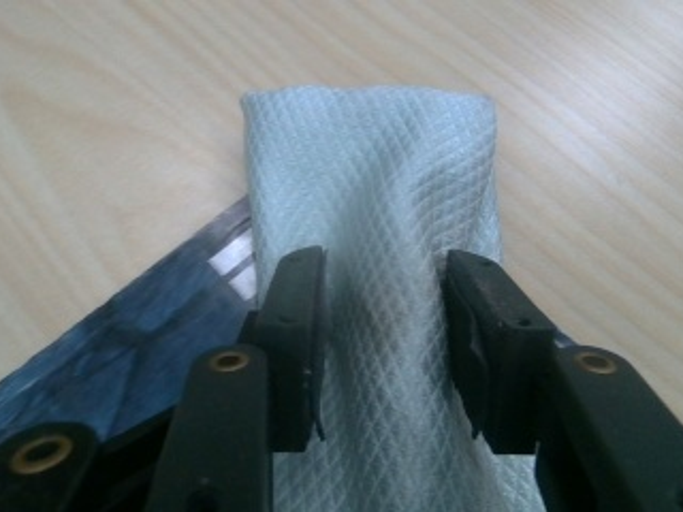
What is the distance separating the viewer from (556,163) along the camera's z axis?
15.7cm

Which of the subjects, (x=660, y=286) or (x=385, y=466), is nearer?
(x=385, y=466)

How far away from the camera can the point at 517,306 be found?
7.7 centimetres

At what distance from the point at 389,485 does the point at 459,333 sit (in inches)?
1.17

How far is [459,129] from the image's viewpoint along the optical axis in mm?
111

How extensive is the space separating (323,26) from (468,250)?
0.108m

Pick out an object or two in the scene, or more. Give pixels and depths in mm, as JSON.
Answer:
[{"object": "white cloth", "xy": [374, 193], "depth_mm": 103}]

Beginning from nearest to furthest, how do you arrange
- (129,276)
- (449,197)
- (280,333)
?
1. (280,333)
2. (449,197)
3. (129,276)

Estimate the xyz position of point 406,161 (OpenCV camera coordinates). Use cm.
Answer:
(1.5, -2.1, 10.4)

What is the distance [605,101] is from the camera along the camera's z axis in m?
0.171

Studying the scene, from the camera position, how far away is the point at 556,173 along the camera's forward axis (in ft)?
0.508

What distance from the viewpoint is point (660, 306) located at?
0.140 m

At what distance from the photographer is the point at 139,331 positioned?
0.110m

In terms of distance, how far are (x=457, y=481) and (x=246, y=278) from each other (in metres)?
0.067

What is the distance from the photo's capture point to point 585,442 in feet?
0.180

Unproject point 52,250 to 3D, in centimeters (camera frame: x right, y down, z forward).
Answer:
(-7.7, -0.1, 12.3)

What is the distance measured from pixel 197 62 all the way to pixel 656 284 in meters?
0.163

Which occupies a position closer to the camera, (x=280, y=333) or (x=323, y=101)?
(x=280, y=333)
